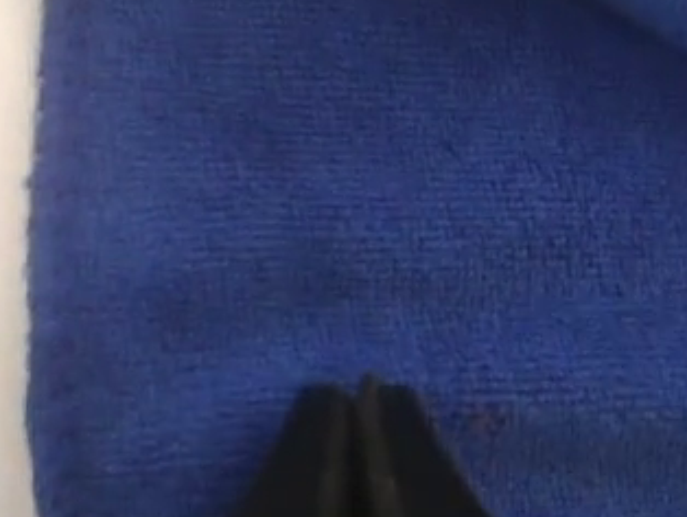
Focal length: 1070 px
Would you say the surface at (184, 49) lies more than 23 centimetres from where the camera is? no
Would you say the surface at (248, 263) lies more than 5 centimetres from where the camera is? yes
Would you say the surface at (187, 406) lies more than 20 centimetres from where the camera is? no
Would you say the surface at (217, 312) lies more than 6 centimetres from where the camera is? yes
Would you say the surface at (504, 358) lies more than 7 centimetres from where the camera is? yes
Would you say the surface at (469, 318) lies more than 29 centimetres from where the camera is? no
Along the viewing direction, how far away is the surface at (375, 196)? (Unit: centimetres) Round it. 12
Next, the distance between the surface at (248, 263) and the surface at (469, 318). (Unit: centimetres) Round it. 3
